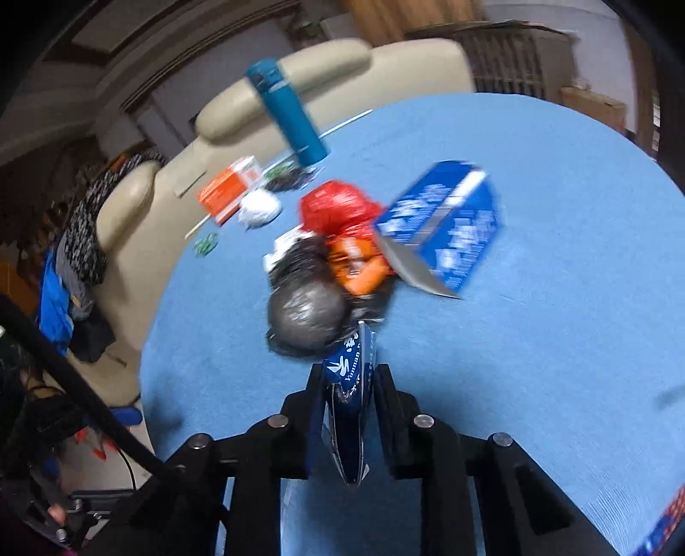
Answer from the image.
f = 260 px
[INFO] less depth (the point at (294, 366) vs the point at (288, 410)): The point at (288, 410)
[INFO] camera proximity the point at (264, 430) vs the point at (500, 252): The point at (264, 430)
[INFO] deeper of the point at (197, 357) and the point at (280, 202): The point at (280, 202)
[INFO] the point at (265, 429) depth value: 7.2 centimeters
[INFO] the point at (197, 357) to the point at (500, 252) dist: 29.2 centimeters
